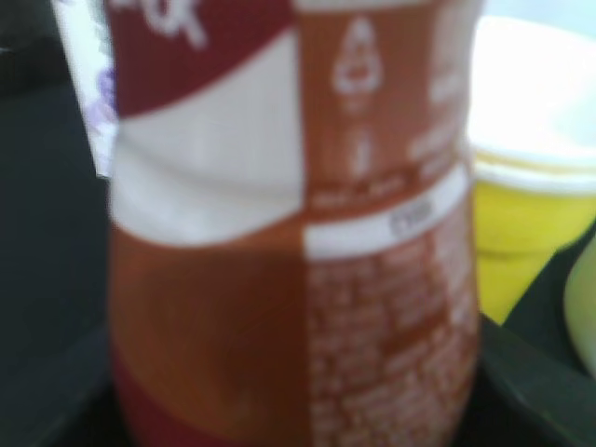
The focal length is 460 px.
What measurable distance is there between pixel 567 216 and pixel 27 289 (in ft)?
0.52

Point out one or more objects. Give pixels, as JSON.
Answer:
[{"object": "label", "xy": [298, 233]}]

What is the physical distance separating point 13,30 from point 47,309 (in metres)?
0.18

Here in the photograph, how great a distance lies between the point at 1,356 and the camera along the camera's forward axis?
13.1cm

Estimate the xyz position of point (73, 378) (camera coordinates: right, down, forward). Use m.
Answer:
(-0.033, 0.025, 0.068)

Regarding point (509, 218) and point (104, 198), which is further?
point (104, 198)

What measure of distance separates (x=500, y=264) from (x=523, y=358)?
0.171 ft

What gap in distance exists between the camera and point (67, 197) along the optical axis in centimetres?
18.1

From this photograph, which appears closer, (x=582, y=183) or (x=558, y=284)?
(x=582, y=183)

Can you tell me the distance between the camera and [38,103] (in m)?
0.23

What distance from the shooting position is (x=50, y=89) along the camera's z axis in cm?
24.2

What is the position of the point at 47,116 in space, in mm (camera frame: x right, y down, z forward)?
(-122, -43, 223)

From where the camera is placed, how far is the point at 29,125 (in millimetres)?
218

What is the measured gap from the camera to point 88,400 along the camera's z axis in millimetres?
64

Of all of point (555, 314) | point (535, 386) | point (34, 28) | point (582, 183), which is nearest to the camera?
point (535, 386)

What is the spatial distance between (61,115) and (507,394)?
226mm

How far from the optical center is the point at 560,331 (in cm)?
14.6

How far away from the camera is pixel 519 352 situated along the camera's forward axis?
0.07 metres
